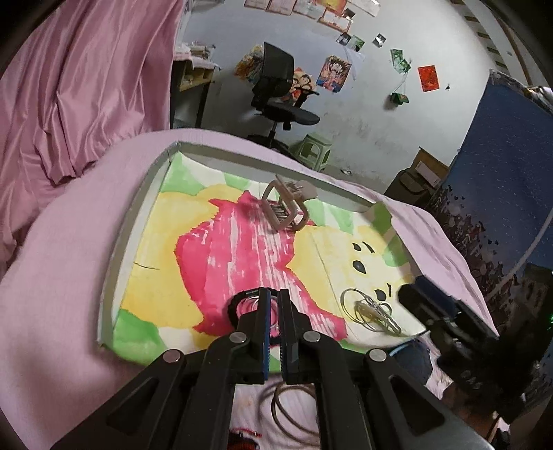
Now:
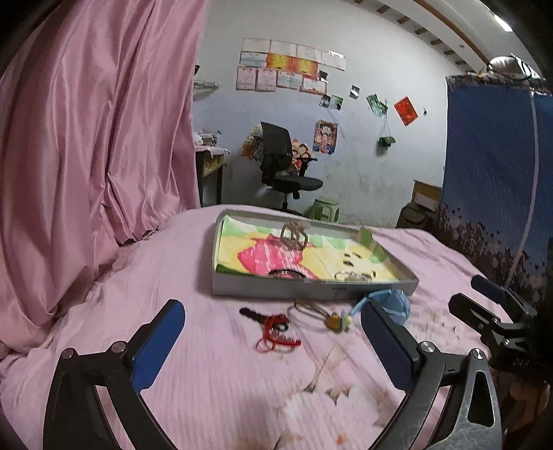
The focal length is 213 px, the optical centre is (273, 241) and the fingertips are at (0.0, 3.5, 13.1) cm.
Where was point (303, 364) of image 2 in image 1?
out of view
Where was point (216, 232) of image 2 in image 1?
[149, 189]
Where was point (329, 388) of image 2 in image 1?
out of view
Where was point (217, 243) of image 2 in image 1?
[145, 215]
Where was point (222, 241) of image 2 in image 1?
[157, 205]
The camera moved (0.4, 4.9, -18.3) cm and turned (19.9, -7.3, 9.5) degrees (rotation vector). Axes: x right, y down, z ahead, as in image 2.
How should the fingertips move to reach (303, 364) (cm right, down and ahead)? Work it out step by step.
Match in image 1: out of view, so can't triangulate
Depth by eye ≈ 16.4 cm
Right of the camera ≈ 2.7 cm
Down from the camera ≈ 10.8 cm
Offset = (right, down, depth) − fingertips = (2.7, 10.8, 16.4) − (0.0, 3.5, 13.1) = (2.7, 7.3, 3.3) cm
If I closed now, would that point be between the fingertips? no
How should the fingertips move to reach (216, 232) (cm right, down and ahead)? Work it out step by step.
Match in image 1: (149, 189)
Lens distortion: significant, but it mostly cancels in the depth
Corrected for the turn = (149, 189) rotated by (-19.9, 7.3, -9.5) degrees = (183, 282)
Parallax in y = 282 − 232 = 50 px
Pixels from centre = 282 − 241 = 41 px
Depth = (focal length × move down − pixels from centre × move ahead) ÷ parallax = (213 × 4.9 − 41 × (-18.3)) ÷ 50 = (1043.7 − (-750.3)) ÷ 50 = 1794 ÷ 50 = 35.9 cm
Right of the camera = (x − centre x) × depth ÷ focal length = (216 − 273) × 35.9 ÷ 213 = -9.6 cm
Down from the camera = (y − centre y) × depth ÷ focal length = (232 − 241) × 35.9 ÷ 213 = -1.5 cm
Offset = (right, down, depth) − fingertips = (-9.6, -1.5, 35.9) − (0.0, 3.5, 13.1) = (-9.6, -5.0, 22.8) cm
If I closed now, would that point be between the fingertips? no
